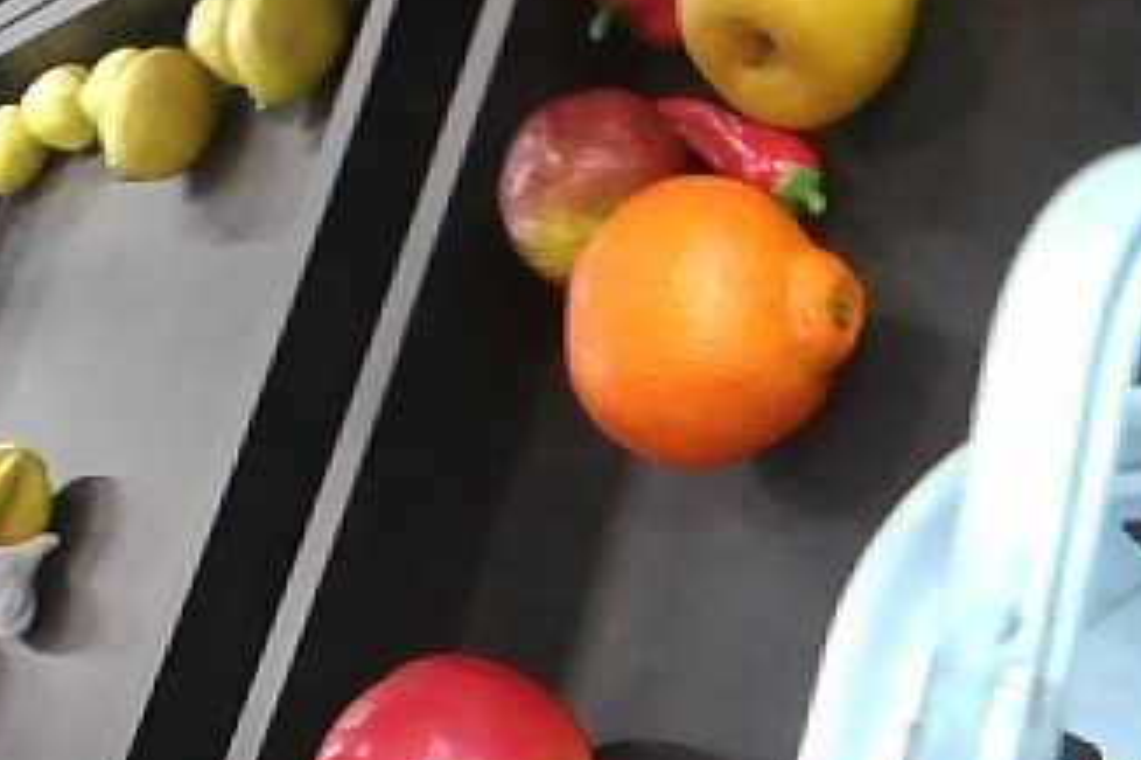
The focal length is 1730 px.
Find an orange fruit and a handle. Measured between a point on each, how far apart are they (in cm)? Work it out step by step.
Orange fruit: at (712, 316), depth: about 52.7 cm
Handle: at (1111, 243), depth: about 17.6 cm
Offset in the image plane: about 6.1 cm
Depth offset = 52.7 - 17.6 = 35.1 cm
Total distance = sqrt(offset in the image plane^2 + depth offset^2) = sqrt(6.1^2 + 35.1^2) = 35.6 cm
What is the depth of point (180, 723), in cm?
73.5
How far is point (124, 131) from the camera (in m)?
1.046
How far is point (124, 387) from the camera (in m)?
1.046
